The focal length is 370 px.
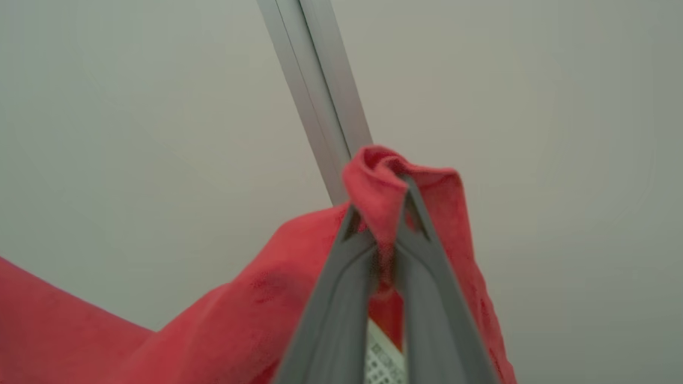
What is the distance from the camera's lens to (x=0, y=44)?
1.551 feet

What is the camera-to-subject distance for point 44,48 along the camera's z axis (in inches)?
17.96

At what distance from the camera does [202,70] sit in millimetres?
405

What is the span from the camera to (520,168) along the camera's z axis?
35.3 centimetres

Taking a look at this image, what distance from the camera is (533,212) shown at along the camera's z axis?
0.37 metres

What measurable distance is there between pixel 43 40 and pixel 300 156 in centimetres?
33.5

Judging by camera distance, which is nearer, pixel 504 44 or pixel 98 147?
pixel 504 44

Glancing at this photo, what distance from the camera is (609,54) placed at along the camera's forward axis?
286 mm

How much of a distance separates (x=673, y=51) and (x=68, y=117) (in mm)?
658

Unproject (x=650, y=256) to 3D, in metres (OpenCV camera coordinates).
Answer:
(0.329, 0.071, 0.351)

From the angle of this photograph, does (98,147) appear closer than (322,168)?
No

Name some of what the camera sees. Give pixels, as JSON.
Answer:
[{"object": "white label", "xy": [385, 372]}, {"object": "garment", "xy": [138, 364]}]

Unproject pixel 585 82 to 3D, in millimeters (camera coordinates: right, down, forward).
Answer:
(223, -100, 302)

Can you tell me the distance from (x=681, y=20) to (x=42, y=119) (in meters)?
0.71

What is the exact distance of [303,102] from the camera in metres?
0.39

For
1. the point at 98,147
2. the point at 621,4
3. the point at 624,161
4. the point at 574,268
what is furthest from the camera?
the point at 98,147

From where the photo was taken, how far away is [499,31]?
0.31 metres

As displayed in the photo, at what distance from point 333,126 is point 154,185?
248 mm
